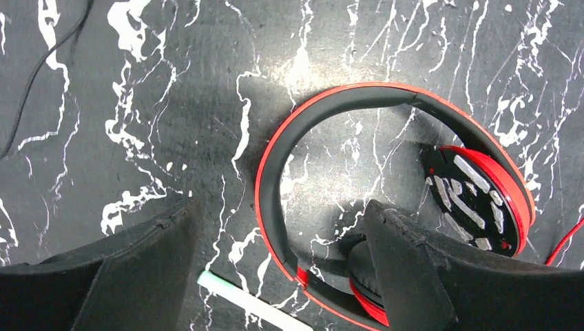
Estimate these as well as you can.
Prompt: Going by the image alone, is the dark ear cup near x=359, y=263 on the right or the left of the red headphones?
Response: left

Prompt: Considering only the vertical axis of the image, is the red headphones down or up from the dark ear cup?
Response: up

